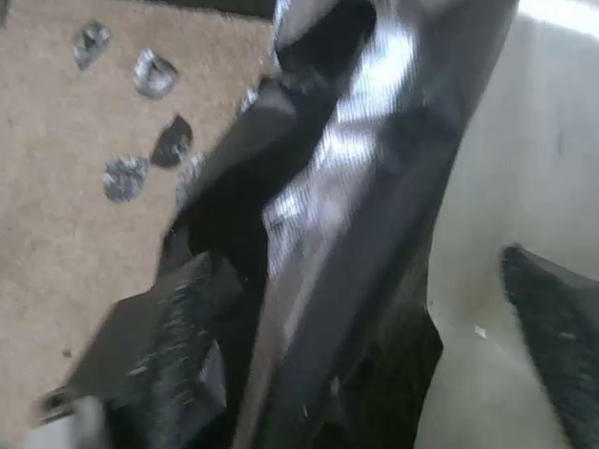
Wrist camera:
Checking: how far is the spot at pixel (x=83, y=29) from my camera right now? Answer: 72.2 centimetres or so.
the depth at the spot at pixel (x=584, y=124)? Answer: Looks like 23.0 centimetres.
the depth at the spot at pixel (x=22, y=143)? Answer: The camera is 67.5 centimetres from the spot at pixel (x=22, y=143).
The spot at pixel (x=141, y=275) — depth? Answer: About 54.8 centimetres from the camera.
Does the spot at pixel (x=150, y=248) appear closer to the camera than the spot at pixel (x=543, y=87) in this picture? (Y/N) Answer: N
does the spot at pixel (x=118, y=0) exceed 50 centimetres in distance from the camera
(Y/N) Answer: Y
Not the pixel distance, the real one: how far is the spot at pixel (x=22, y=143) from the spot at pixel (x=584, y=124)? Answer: Estimated: 69.7 centimetres.
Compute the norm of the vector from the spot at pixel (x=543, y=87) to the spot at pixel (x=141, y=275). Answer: My estimate is 45.1 centimetres.
